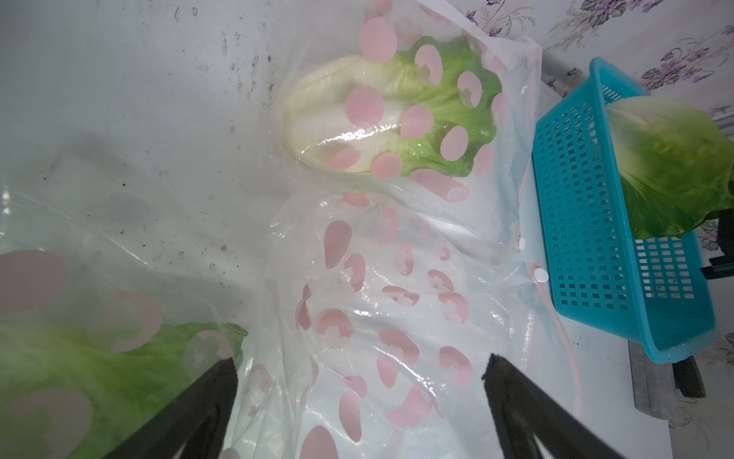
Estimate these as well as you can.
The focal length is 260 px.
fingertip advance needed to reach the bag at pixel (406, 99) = 136 mm.
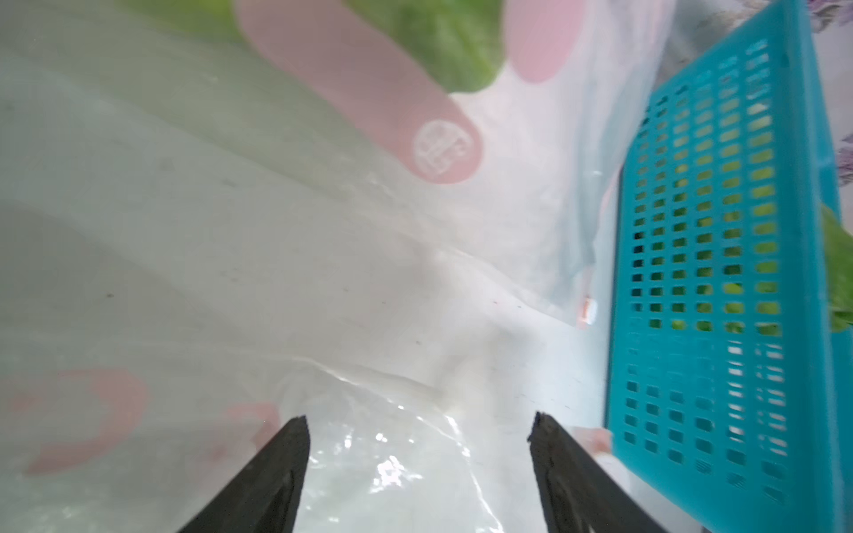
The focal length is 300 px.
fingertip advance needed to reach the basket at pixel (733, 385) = 53 mm.
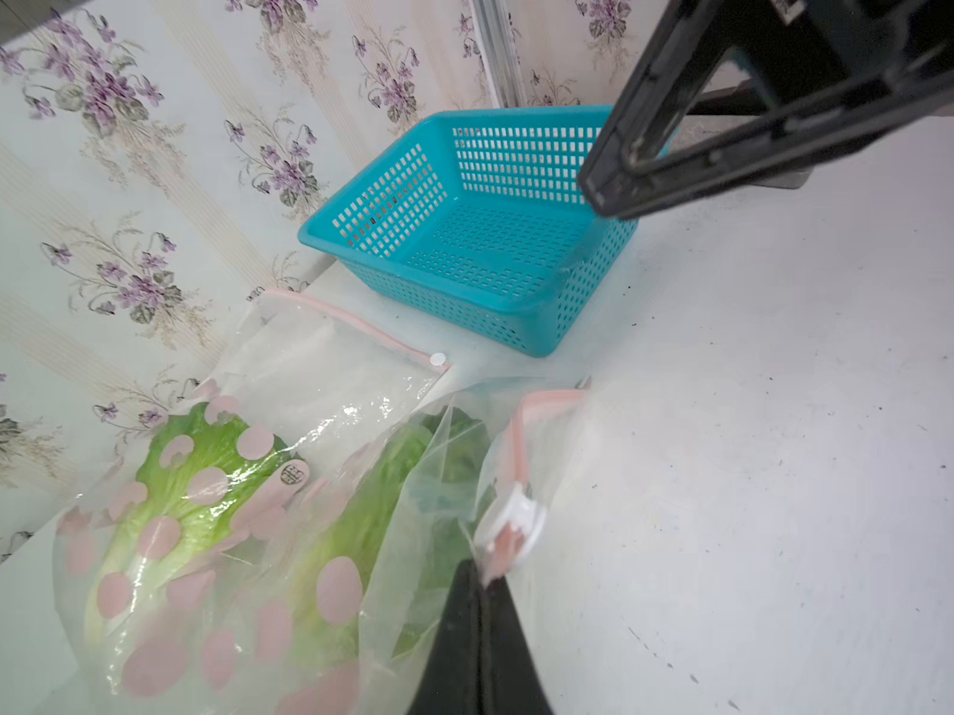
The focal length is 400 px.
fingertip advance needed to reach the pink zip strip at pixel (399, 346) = 310 mm.
